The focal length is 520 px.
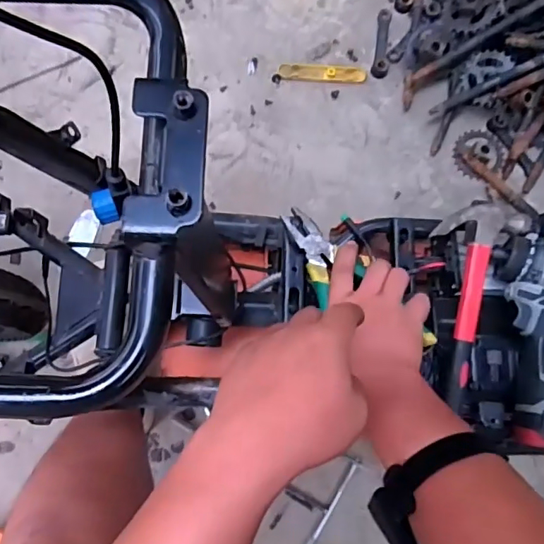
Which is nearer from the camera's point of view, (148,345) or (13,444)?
(148,345)

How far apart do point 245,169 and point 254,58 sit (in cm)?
20.4

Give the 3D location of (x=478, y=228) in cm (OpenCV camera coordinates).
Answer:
(20.7, -4.3, 55.5)

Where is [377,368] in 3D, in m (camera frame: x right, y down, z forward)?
(0.087, 0.083, 0.449)

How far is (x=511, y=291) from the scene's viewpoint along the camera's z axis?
566mm

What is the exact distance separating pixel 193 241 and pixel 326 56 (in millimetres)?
575

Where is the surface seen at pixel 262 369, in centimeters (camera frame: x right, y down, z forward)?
(-0.7, 5.8, 30.8)

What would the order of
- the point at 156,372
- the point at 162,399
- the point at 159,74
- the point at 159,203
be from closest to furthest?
the point at 159,203 → the point at 159,74 → the point at 162,399 → the point at 156,372

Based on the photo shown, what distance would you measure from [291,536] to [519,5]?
952mm

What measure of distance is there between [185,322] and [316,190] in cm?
45.5

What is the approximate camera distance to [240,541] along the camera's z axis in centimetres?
25.6

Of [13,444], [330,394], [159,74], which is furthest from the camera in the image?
[13,444]

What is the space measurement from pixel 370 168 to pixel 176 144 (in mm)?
765

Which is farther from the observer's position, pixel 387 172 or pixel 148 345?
pixel 387 172

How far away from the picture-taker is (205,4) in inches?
38.30

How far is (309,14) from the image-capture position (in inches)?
39.07

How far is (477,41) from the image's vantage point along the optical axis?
945mm

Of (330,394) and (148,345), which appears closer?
(148,345)

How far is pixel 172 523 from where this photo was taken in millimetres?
253

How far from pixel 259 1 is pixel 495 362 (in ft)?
2.50

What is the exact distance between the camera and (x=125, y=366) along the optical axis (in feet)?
0.70

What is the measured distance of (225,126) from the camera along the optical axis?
3.044 feet

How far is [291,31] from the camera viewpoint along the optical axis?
97.7cm
